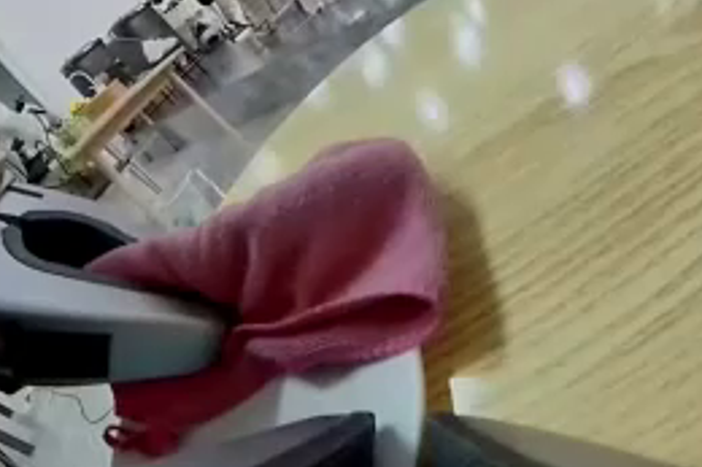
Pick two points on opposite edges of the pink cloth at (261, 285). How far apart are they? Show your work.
Actual span ≈ 6.4 cm
Edges: (229, 208), (298, 370)
Span in pixels = √((298 - 229)² + (370 - 208)²) = 176 px
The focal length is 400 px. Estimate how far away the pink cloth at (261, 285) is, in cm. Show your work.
Depth = focal length × actual span / span in pixels = 400 × 6.4 / 176 = 14.5 cm
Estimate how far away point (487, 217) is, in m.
0.15
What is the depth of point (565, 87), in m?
0.17
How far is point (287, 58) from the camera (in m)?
2.83
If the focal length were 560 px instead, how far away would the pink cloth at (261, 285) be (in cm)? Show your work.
Depth = focal length × actual span / span in pixels = 560 × 6.4 / 176 = 20.4 cm
